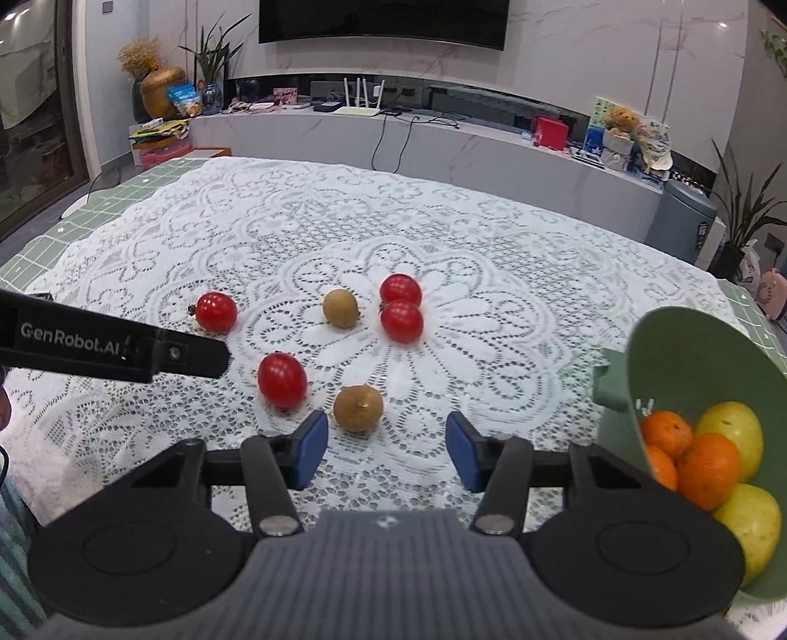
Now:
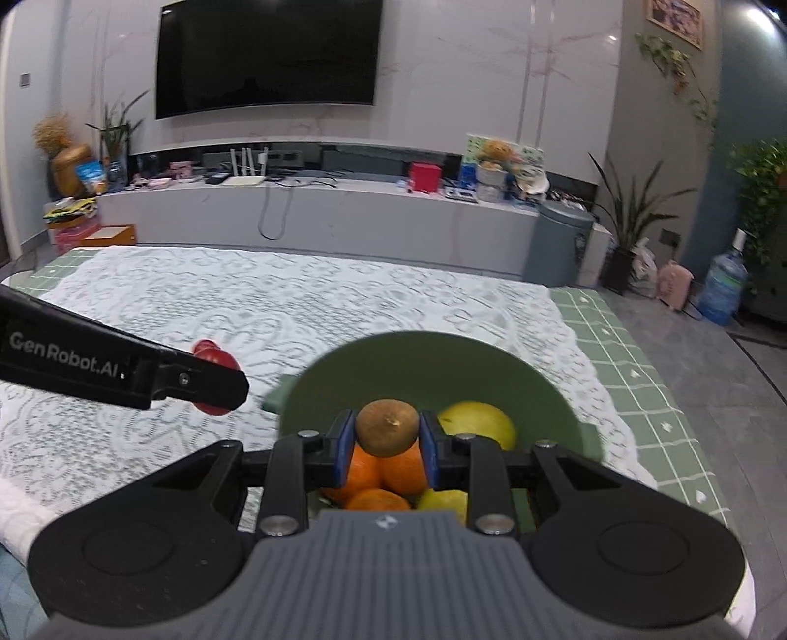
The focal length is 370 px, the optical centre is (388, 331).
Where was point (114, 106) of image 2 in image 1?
[212, 30]
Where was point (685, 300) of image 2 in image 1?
[781, 311]
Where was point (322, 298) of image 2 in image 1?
[514, 242]
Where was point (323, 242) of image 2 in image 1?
hidden
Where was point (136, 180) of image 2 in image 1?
[235, 103]
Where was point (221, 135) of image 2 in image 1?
[331, 64]
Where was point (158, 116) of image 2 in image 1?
[261, 40]
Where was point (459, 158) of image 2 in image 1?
[586, 119]
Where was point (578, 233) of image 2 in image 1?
[703, 221]
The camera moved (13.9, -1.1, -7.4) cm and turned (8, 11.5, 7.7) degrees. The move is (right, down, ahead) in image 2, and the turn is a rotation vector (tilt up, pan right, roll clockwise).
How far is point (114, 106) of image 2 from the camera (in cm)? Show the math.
Match in image 1: (212, 30)
Lens distortion: too large to triangulate
Estimated depth ≈ 142.2 cm
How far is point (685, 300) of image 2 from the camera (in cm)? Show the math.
Match in image 1: (781, 311)
Lens distortion: too large to triangulate
Estimated depth ≈ 151.4 cm
